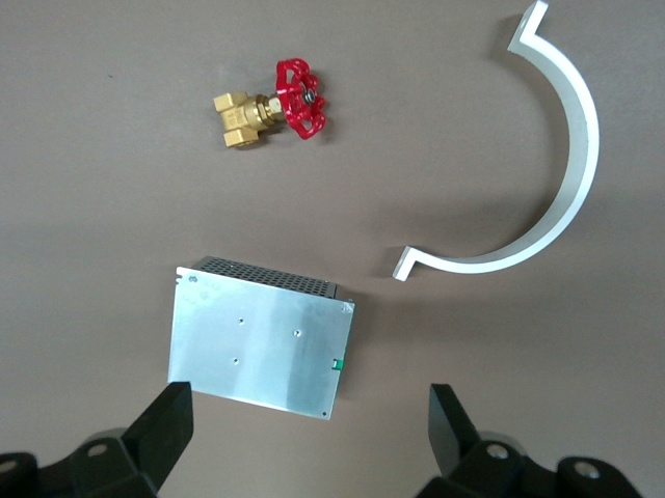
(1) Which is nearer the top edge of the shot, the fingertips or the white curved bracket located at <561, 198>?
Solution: the white curved bracket located at <561, 198>
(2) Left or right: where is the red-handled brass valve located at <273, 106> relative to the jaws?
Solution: left
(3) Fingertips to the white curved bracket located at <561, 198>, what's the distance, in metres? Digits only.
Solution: 0.232
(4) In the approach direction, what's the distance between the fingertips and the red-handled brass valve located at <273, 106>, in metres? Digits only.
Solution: 0.116
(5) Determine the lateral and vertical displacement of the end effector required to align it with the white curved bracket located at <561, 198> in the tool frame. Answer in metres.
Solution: 0.170 right / 0.090 up
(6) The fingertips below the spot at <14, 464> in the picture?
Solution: no
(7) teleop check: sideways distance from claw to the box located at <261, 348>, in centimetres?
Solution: 4.5 left
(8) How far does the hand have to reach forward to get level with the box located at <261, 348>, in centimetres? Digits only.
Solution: 13.2
